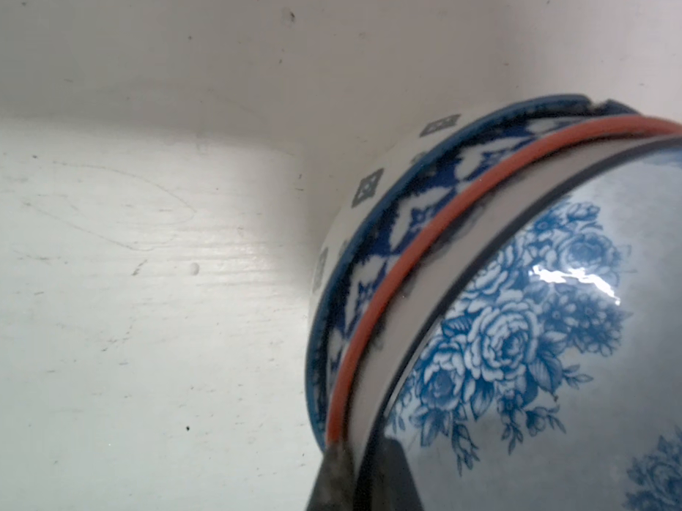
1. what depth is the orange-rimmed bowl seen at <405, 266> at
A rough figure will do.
It's 3 inches away.
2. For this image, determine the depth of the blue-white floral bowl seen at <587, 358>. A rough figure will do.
The blue-white floral bowl seen at <587, 358> sits about 6 inches away.
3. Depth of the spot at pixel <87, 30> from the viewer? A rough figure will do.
The depth is 5 inches.
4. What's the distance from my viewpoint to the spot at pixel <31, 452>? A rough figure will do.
Estimated at 7 inches.
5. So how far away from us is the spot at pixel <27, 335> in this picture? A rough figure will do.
Roughly 6 inches.
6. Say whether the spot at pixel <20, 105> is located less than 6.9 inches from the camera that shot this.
Yes.
